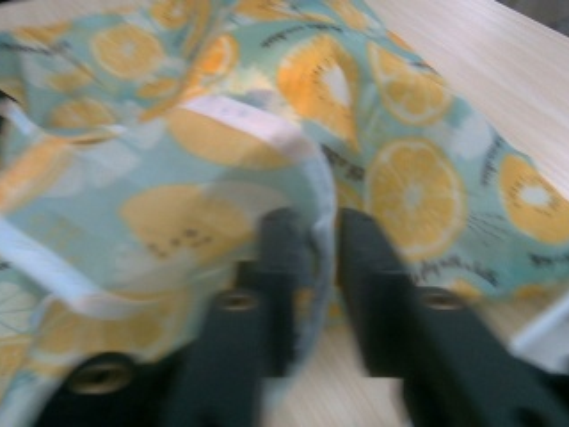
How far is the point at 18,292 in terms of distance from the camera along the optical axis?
0.665 feet

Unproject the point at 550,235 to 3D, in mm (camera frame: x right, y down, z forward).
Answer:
(131, 11, 191)

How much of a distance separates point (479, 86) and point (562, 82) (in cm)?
7.1

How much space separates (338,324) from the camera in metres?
0.193

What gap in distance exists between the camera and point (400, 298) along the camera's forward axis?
0.077 meters

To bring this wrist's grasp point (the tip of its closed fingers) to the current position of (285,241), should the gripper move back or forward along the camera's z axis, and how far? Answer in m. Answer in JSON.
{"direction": "back", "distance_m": 0.022}

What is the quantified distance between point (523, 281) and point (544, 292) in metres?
0.018

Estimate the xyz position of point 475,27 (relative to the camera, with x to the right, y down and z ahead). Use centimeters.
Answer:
(17.9, -17.4, 36.2)

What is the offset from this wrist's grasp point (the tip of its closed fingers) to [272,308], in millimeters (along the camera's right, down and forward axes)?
(-9, 10, -36)

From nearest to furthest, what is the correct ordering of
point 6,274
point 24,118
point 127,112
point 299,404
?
1. point 299,404
2. point 6,274
3. point 24,118
4. point 127,112

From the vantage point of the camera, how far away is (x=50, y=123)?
25.8cm

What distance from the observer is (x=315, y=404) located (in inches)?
6.77

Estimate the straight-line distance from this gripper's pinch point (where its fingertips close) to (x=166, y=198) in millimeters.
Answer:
52

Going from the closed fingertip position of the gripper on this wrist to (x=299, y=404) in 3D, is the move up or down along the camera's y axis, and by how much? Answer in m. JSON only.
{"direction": "down", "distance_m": 0.077}

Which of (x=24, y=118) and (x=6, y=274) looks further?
(x=24, y=118)

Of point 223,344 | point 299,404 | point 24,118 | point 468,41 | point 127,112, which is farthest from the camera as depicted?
point 468,41

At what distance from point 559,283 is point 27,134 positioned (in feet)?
1.030

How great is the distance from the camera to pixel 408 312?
0.238 ft

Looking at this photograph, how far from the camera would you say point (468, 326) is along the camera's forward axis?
64mm

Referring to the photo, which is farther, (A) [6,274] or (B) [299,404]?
(A) [6,274]

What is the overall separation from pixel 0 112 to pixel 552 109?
386mm

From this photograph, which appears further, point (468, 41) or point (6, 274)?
point (468, 41)

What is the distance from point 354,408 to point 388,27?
327 mm

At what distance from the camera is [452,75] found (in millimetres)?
319

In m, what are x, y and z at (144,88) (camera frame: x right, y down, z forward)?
(-0.103, -0.092, 0.281)

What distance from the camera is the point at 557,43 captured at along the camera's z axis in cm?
34.9

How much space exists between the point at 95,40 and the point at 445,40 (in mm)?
299
